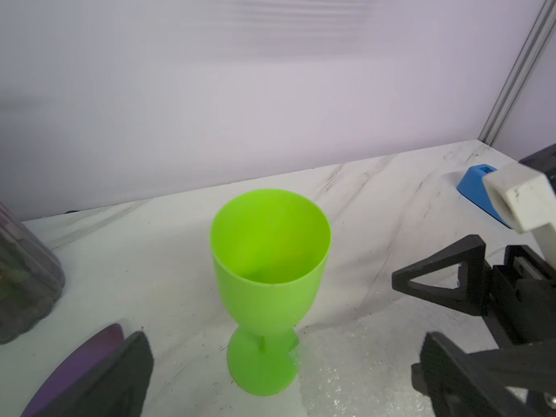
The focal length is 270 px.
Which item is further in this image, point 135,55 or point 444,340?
point 135,55

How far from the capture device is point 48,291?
30.7 cm

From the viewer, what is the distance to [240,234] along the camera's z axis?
22.9cm

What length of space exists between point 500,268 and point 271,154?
0.388 m

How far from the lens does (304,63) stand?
0.443 metres

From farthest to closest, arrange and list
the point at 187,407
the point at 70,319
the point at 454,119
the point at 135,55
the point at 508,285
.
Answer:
the point at 454,119 > the point at 135,55 > the point at 70,319 > the point at 187,407 > the point at 508,285

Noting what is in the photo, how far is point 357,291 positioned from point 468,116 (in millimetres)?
585

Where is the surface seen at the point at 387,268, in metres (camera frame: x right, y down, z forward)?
(0.152, 0.078, 0.377)

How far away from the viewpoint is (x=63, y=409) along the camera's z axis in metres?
0.068

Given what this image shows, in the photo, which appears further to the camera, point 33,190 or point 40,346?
point 33,190

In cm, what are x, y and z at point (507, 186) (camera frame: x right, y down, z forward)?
(12.6, -1.1, 14.4)

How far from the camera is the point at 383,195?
502mm

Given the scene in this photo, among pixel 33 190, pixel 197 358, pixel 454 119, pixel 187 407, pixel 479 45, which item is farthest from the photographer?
pixel 454 119

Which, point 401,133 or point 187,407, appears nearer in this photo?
point 187,407

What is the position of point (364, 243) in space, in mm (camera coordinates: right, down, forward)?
(132, 48, 410)

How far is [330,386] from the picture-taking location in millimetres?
271

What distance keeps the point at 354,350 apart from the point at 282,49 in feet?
1.317

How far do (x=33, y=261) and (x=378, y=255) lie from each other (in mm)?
405

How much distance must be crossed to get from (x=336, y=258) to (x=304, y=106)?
262 mm

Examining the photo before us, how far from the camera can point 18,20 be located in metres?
0.311

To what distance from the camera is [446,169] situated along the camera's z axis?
0.585 meters

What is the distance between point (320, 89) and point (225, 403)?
0.444 m

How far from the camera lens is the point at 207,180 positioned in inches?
20.06
